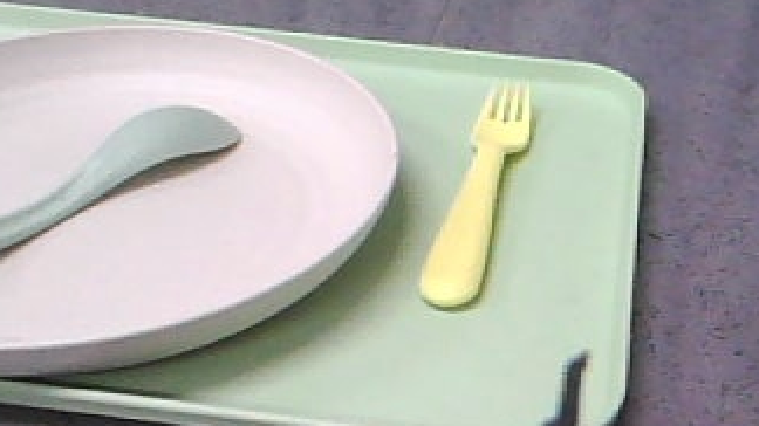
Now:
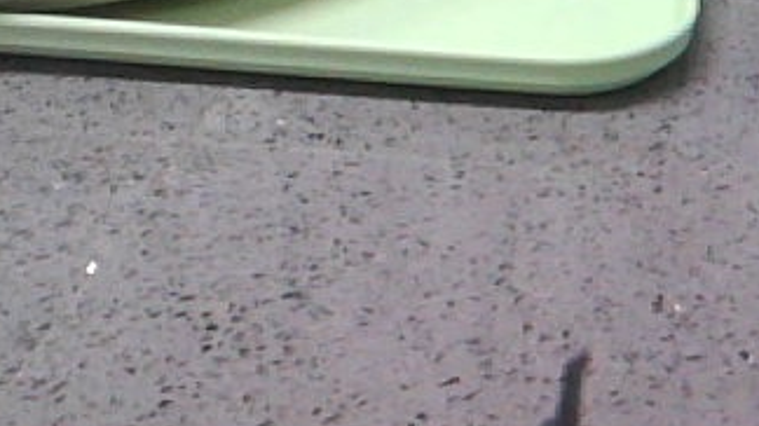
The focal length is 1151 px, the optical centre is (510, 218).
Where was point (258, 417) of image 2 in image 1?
out of view
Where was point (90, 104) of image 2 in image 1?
out of view
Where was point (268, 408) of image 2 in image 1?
out of view
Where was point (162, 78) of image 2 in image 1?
out of view
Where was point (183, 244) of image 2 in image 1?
out of view
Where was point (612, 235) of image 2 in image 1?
out of view
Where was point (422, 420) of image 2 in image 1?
out of view
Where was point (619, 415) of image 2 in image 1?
out of view
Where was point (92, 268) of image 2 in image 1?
out of view
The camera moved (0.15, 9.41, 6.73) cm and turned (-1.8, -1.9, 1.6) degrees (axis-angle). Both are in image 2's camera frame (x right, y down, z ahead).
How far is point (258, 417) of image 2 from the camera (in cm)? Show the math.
Same point in image 1: out of view, so can't triangulate
Estimated depth ≈ 19.7 cm
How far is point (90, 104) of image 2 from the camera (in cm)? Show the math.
Same point in image 1: out of view, so can't triangulate
Estimated depth ≈ 28.4 cm
